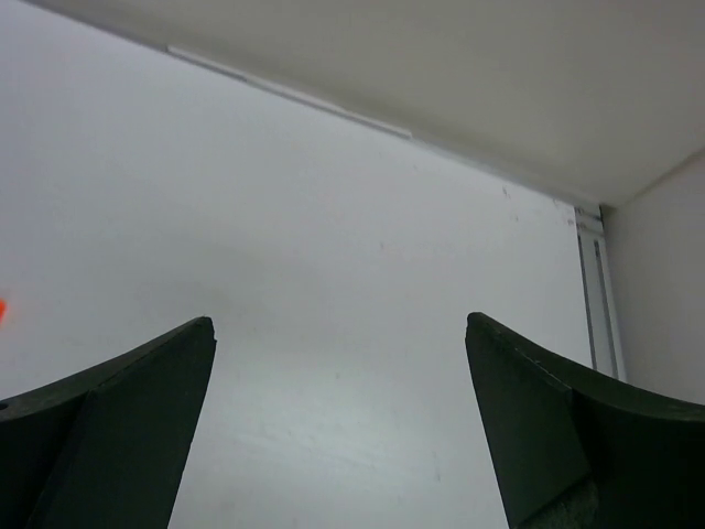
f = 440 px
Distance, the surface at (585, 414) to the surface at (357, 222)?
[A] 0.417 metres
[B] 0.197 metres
A
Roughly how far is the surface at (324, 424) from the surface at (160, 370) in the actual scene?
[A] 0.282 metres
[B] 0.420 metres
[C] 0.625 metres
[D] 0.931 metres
A
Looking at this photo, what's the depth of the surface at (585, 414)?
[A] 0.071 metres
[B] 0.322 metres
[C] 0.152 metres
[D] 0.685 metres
A
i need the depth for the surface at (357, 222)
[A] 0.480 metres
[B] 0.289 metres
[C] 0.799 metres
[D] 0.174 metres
A
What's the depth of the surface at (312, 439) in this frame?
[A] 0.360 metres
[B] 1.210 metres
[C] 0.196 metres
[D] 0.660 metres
A
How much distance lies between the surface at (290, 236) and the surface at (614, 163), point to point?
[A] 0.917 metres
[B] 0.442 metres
B
